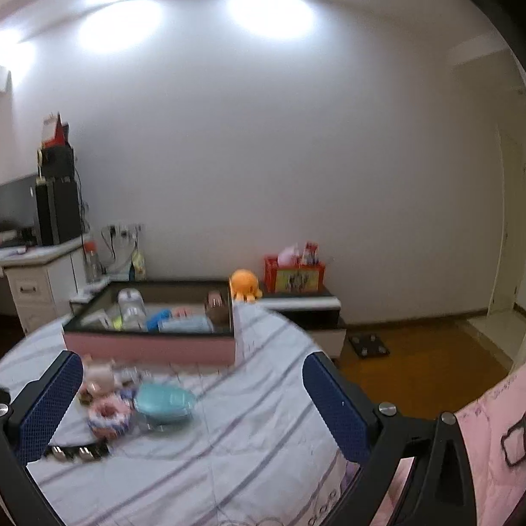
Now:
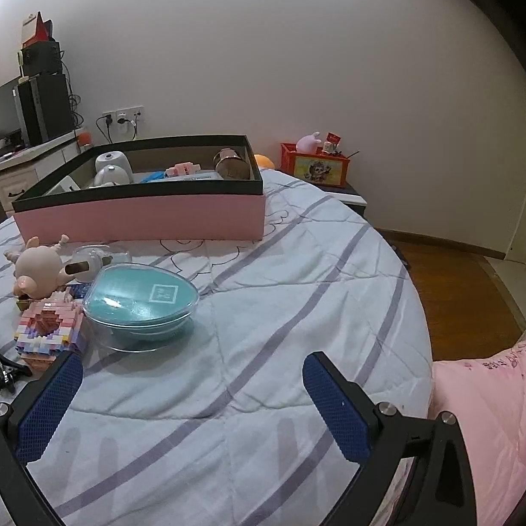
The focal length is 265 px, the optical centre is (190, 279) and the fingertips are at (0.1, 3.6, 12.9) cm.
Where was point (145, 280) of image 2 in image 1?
[166, 391]
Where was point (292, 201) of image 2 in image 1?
[259, 332]
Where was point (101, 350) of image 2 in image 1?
[140, 426]
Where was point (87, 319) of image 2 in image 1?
[133, 411]
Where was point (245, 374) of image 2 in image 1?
[220, 437]
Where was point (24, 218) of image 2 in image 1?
[72, 340]
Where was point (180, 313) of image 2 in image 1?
[186, 407]
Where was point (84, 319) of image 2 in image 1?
[131, 411]
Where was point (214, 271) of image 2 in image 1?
[204, 385]
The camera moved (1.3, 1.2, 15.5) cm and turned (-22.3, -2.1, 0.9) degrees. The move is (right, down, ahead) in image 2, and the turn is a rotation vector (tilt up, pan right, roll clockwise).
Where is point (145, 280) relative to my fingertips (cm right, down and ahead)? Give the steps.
Same point in image 1: (166, 391)
Lens distortion: small
Without the rotation = (166, 391) rotated by (22.3, 2.1, -0.9) degrees = (178, 282)
Shift in x = 178 - 145 = 33 px
Pixels from centre = 178 - 190 = -12 px
Depth = (focal length × move right - pixels from centre × move ahead) / shift = (265 × 1.3 - (-12) × 15.5) / 33 = (344.5 - (-186)) / 33 = 530.5 / 33 = 16.1 cm
Right of the camera = (x - centre x) × depth / focal length = (145 - 190) × 16.1 / 265 = -2.7 cm
Down from the camera = (y - centre y) × depth / focal length = (280 - 279) × 16.1 / 265 = 0.1 cm
From the fingertips = (right, down, depth) - fingertips = (-2.7, 0.1, 16.1) - (0.1, 3.6, 12.9) = (-2.8, -3.5, 3.2) cm
Between the fingers? no
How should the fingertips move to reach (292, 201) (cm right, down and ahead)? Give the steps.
Same point in image 1: (259, 332)
Lens distortion: too large to triangulate
Depth by eye ≈ 30.3 cm
Right of the camera ≈ 12.7 cm
Down from the camera ≈ -9.7 cm
From the fingertips = (right, down, depth) - fingertips = (12.7, -9.7, 30.3) - (0.1, 3.6, 12.9) = (12.6, -13.3, 17.4) cm
Between the fingers? no
